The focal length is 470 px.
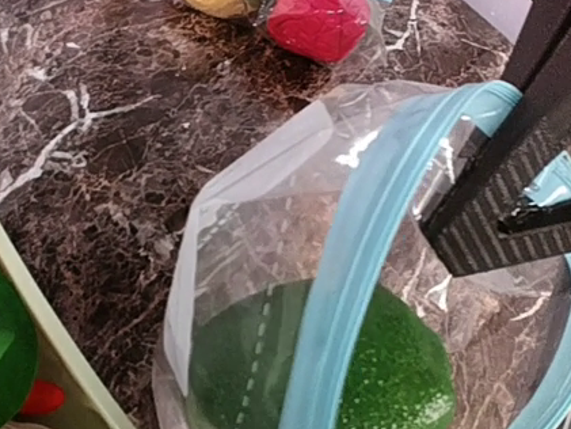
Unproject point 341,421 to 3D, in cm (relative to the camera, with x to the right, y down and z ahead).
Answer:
(1.2, 4.2, 8.8)

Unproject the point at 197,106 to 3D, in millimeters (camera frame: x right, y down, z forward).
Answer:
(-53, -66, 277)

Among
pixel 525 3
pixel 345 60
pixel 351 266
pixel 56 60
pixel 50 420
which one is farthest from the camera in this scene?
pixel 525 3

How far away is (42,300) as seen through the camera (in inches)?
5.09

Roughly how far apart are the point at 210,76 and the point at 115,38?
6.9 centimetres

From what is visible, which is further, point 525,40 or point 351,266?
point 525,40

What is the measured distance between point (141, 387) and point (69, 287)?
2.40 inches

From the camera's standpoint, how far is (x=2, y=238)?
132 mm

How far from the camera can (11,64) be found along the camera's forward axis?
0.804 ft

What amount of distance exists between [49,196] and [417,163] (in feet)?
0.686

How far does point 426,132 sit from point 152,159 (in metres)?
0.203

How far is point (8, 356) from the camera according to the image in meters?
0.133

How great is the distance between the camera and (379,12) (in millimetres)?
346

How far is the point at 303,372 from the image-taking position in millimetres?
70

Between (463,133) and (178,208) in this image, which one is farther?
(178,208)

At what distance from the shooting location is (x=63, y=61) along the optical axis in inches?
10.15

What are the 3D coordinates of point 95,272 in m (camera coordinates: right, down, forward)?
(-0.095, 0.028, 0.218)

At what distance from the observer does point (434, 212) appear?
0.103m

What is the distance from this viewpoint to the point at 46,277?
20.8 centimetres

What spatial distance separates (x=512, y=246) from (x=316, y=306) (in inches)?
2.20

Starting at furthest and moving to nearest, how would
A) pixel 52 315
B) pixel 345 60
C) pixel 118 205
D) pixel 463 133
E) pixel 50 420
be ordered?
pixel 345 60 > pixel 118 205 > pixel 50 420 > pixel 52 315 > pixel 463 133

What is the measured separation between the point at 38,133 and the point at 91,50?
6.9 cm
